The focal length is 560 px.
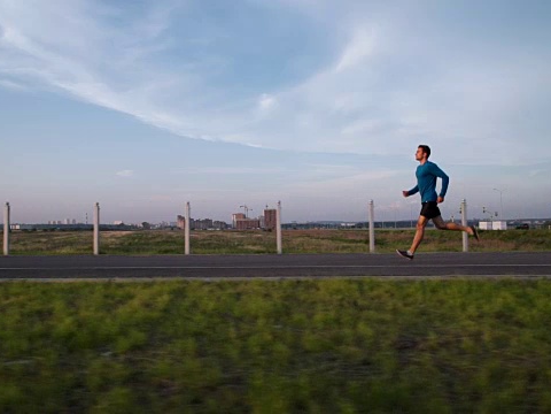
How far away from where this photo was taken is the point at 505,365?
415 centimetres

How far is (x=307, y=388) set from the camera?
144 inches

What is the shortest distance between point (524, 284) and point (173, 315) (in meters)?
4.46

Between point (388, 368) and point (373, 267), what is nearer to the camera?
point (388, 368)

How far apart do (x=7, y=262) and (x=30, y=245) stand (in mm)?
20207

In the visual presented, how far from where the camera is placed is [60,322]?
5.63 m

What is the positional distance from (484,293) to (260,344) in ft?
10.5

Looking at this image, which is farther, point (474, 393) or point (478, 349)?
point (478, 349)

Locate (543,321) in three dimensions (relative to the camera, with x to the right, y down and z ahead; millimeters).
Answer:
(2650, 1130, 5486)

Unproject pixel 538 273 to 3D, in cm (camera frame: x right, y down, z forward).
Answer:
(407, 102, 857)

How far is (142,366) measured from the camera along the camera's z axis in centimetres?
431

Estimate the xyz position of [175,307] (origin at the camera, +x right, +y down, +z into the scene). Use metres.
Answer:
(-1.14, 1.14, 6.33)

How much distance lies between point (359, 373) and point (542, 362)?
140 cm

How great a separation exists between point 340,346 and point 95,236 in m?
13.4

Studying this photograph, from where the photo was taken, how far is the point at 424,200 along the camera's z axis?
9697mm

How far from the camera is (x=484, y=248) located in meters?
17.2

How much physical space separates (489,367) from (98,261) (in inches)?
402

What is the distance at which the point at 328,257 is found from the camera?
13.3 meters

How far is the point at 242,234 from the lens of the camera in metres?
56.6

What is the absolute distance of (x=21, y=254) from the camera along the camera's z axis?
53.2ft

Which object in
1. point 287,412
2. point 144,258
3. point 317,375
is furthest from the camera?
point 144,258

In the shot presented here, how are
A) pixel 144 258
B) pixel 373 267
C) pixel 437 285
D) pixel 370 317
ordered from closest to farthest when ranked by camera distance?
1. pixel 370 317
2. pixel 437 285
3. pixel 373 267
4. pixel 144 258

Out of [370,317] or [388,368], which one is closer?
[388,368]
